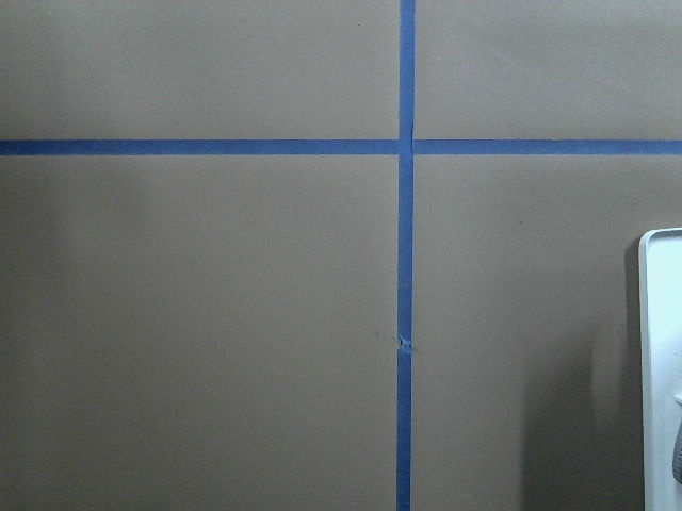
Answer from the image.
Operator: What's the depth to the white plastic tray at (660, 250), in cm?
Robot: about 33.8 cm
